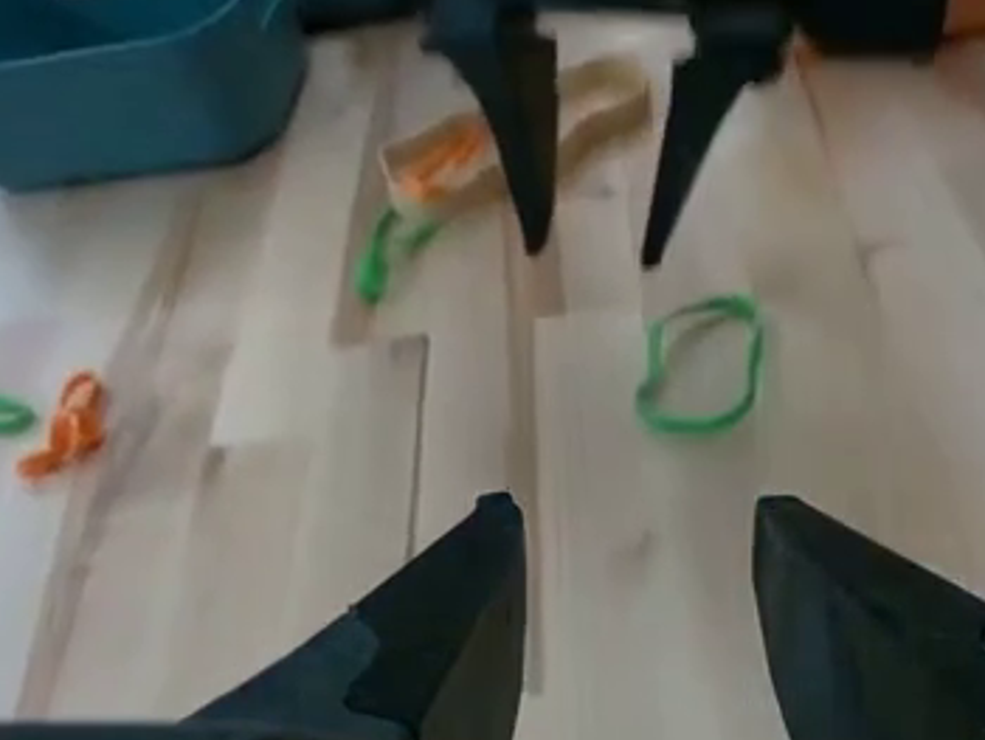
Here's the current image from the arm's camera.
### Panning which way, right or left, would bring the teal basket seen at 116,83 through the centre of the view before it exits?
left

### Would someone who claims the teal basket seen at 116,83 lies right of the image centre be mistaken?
yes

